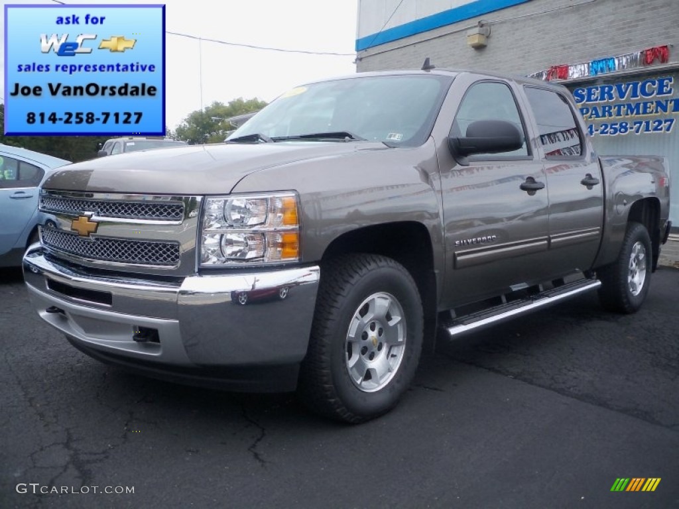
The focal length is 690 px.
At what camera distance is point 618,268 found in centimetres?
588

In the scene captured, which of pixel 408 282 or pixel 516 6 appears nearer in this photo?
pixel 408 282

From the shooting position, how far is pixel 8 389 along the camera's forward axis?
392 cm

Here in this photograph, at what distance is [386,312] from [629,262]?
10.8 feet

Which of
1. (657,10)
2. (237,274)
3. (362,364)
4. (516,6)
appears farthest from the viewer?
(516,6)

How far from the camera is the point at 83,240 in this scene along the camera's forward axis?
3355 mm

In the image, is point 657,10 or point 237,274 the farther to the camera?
point 657,10

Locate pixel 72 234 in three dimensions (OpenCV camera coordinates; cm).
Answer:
(-133, -10, 343)

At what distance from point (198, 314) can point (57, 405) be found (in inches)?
52.9

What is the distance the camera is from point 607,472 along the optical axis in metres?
3.10

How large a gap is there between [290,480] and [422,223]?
150cm

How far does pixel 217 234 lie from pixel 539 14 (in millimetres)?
10625

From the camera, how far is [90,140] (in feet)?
111

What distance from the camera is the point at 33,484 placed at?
9.28 feet

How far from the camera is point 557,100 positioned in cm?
547

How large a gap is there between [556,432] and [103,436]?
7.42ft

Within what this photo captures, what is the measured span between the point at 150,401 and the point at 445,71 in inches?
108

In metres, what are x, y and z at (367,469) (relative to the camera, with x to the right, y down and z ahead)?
(0.12, 0.96, 3.06)

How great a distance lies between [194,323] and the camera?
289cm

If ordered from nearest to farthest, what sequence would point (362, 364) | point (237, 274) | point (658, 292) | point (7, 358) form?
point (237, 274) < point (362, 364) < point (7, 358) < point (658, 292)

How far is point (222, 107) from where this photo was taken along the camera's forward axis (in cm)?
6069

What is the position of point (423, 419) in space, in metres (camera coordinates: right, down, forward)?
(0.45, 0.88, 3.65)

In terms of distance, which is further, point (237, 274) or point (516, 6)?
point (516, 6)
